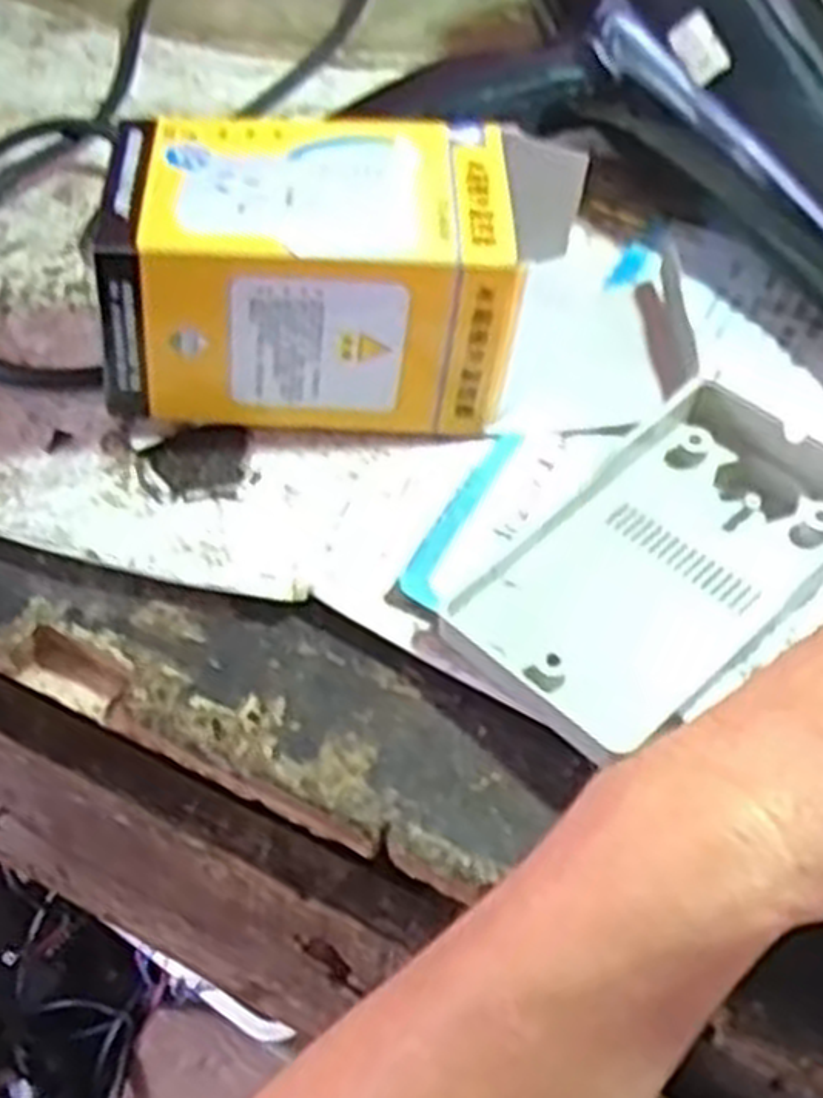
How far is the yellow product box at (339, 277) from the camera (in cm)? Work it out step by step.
Edge pixels: (93, 228), (567, 249)
Physical size ≈ 14.8 cm
Size in pixels = sqrt((567 - 93)^2 + (249 - 228)^2) = 474 px
Focal length ≈ 1240 px
Depth = focal length * physical size / size in pixels = 1240 * 14.8 / 474 = 38.7 cm
